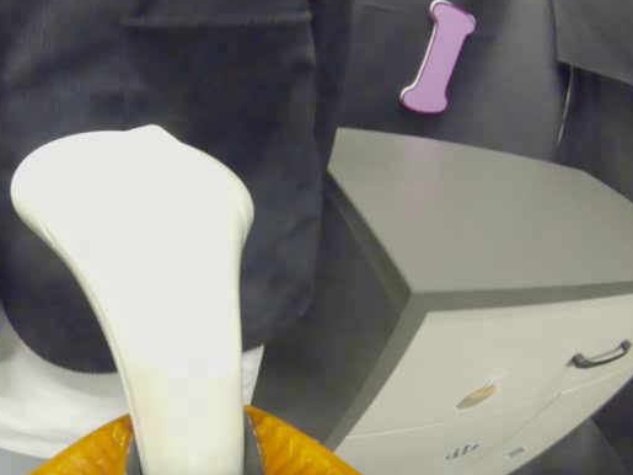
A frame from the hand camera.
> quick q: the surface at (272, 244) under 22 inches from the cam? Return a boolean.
True
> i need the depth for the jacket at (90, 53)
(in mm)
155 millimeters.
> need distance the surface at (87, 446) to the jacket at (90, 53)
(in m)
0.200 meters.
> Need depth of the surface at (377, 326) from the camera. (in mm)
211 millimeters.
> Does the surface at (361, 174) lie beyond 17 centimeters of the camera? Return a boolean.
True
